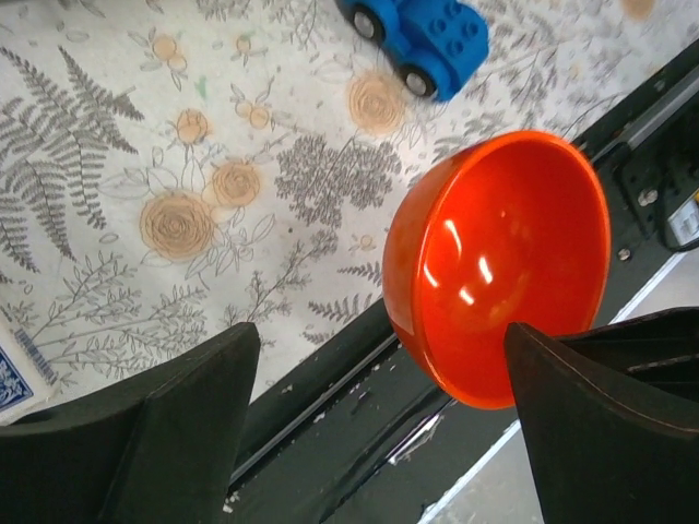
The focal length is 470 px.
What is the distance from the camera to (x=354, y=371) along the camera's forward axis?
32.5 centimetres

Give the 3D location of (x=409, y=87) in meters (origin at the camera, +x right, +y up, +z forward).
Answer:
(0.041, 0.118, 0.317)

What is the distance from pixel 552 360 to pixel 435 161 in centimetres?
24.4

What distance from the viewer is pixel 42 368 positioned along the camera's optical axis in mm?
254

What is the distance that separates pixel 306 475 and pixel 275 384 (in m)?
0.07

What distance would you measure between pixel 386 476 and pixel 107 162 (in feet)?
0.88

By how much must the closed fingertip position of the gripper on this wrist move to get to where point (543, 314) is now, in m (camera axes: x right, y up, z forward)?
(0.081, -0.005, 0.067)

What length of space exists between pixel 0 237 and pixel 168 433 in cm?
22.3

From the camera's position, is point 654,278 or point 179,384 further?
point 654,278

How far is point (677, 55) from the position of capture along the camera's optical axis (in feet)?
1.30

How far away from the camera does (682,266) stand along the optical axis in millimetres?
416

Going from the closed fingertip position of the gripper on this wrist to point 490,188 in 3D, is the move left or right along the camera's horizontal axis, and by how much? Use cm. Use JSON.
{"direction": "right", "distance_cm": 5.2}

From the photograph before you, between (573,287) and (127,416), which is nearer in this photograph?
(127,416)

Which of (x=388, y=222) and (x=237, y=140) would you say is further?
(x=388, y=222)

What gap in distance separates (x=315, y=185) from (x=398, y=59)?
3.84 inches

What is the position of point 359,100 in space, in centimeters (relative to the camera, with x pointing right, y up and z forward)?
(0.7, 10.5, 30.7)

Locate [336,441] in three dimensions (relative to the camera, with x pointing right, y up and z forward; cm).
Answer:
(-0.8, -12.3, 32.1)

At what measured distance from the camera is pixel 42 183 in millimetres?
258

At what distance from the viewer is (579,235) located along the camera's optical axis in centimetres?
20.4

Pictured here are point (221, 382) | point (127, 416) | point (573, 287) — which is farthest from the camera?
point (573, 287)

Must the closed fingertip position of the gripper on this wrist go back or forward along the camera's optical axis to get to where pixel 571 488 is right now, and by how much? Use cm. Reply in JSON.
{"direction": "back", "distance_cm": 5.7}

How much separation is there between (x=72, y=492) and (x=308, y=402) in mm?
261

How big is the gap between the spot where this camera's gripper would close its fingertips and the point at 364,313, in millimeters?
176

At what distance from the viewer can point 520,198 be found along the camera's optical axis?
208 mm

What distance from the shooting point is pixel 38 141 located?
0.26m

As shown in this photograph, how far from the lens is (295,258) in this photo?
303mm

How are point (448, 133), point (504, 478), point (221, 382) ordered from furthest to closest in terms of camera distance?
point (504, 478), point (448, 133), point (221, 382)
